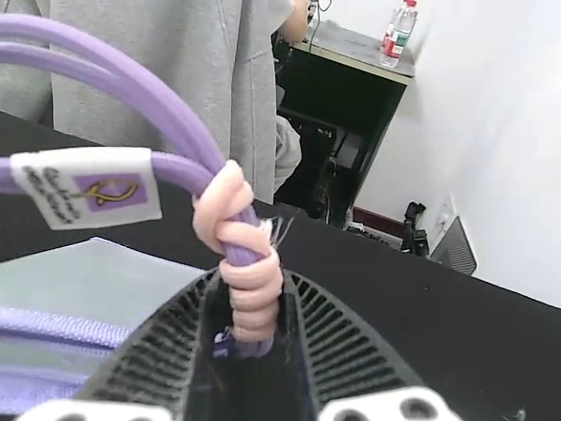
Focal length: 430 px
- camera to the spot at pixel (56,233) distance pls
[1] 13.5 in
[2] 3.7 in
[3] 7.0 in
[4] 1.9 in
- 1
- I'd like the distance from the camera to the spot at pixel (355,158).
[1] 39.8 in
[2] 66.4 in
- 2
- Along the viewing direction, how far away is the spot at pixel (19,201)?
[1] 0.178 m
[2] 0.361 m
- 2
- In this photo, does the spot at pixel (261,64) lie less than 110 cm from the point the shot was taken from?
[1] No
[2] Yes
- 2
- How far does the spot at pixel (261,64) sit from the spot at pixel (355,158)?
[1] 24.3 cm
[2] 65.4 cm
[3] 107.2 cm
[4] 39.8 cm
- 3
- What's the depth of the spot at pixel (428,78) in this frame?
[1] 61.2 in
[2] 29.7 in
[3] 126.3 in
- 1
